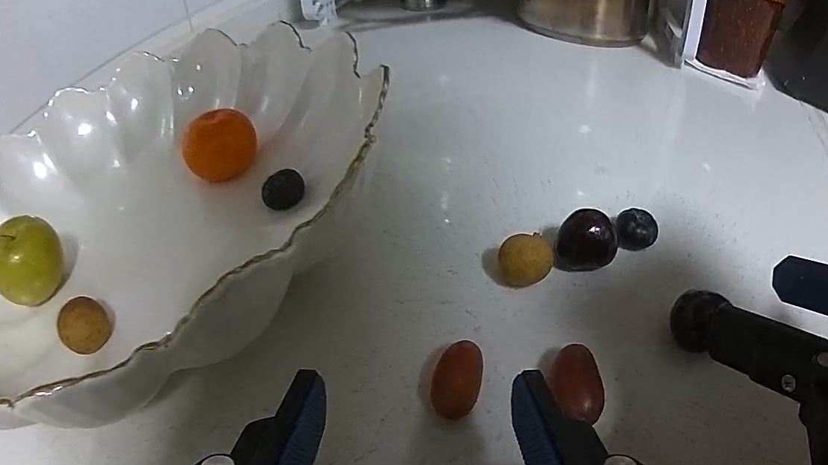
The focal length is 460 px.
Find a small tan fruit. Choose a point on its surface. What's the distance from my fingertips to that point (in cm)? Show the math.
Where the fingertips would meet: pixel (417, 382), depth ≈ 13.1 cm
Small tan fruit: pixel (524, 256), depth ≈ 18.4 cm
Ahead = object depth - fingertip depth = 18.4 - 13.1 = 5.3 cm
Right of the fingertips ≈ 4.4 cm
Down from the fingertips ≈ -3.7 cm
Total distance = sqrt(ahead^2 + right^2 + down^2) = sqrt(5.3^2 + 4.4^2 + (-3.7)^2) = 7.8 cm
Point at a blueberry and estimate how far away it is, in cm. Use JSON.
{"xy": [284, 189], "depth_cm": 21.9}
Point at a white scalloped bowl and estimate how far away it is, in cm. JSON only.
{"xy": [189, 263], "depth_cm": 20.5}
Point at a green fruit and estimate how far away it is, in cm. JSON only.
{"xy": [24, 252], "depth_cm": 16.6}
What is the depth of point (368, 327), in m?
0.18
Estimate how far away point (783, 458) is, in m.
0.12
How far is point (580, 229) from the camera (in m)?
0.19
